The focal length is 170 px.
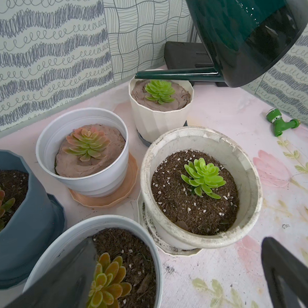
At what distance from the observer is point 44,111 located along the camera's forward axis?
50.3cm

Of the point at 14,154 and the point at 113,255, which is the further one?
the point at 14,154

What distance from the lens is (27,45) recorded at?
0.40 meters

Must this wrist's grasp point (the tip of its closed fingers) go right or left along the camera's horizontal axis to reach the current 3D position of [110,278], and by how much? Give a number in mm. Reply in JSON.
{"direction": "left", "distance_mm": 56}

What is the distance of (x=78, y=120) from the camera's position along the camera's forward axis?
317 millimetres

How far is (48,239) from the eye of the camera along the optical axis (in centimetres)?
29.5

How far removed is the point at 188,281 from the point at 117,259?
0.488 ft

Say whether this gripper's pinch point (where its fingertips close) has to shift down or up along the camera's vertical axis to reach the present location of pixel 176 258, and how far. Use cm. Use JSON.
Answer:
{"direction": "down", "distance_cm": 12.0}

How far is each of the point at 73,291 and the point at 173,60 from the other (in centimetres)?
59.3

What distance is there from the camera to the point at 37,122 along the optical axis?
0.48 m

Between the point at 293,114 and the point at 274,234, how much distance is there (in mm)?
478

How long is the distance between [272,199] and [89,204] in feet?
1.27

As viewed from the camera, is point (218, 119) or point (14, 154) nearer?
point (14, 154)

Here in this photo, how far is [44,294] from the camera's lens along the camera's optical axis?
0.07 meters

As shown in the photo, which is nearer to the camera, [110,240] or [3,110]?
[110,240]

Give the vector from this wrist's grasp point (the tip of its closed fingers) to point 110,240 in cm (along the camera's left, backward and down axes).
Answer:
(6.7, -13.5, 5.3)

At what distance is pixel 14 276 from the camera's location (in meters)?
0.28

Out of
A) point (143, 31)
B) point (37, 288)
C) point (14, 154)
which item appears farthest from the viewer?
point (143, 31)

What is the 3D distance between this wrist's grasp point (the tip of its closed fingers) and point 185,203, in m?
0.15

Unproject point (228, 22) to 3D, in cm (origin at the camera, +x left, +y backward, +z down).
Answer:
(-10.8, -23.4, -18.0)

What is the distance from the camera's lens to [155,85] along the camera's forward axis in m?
0.36

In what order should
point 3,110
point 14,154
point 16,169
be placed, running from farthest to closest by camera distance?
point 3,110, point 16,169, point 14,154

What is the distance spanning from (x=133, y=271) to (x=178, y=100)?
0.30m

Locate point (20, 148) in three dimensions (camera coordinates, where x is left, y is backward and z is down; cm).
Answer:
(28.1, -41.6, -1.2)

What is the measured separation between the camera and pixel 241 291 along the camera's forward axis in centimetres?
27.2

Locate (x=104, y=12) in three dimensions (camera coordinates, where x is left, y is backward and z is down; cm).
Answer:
(12.0, -44.9, -33.4)

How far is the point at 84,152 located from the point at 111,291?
7.18 inches
